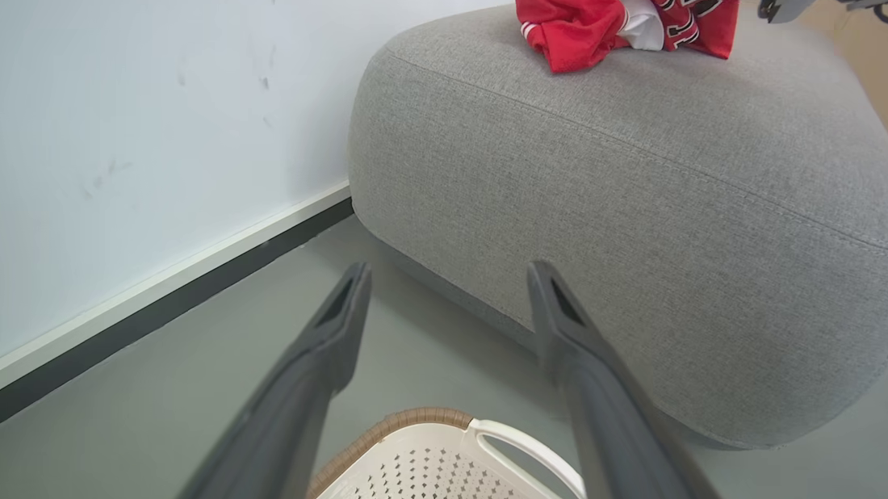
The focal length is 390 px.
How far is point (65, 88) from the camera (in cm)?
30.3
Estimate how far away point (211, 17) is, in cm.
36.7
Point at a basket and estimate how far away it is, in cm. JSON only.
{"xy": [423, 478], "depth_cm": 33.8}
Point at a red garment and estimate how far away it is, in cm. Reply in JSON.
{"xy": [573, 18], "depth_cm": 33.4}
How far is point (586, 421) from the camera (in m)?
0.073
